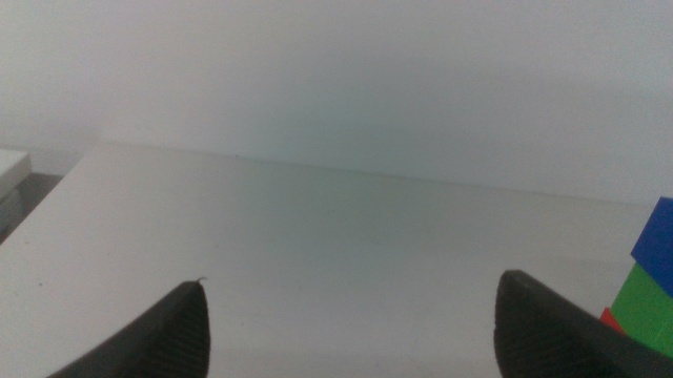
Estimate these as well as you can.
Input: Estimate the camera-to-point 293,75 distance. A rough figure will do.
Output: Roughly 582 mm.
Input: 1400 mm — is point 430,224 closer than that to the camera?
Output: yes
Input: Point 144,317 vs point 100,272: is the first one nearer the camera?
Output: yes
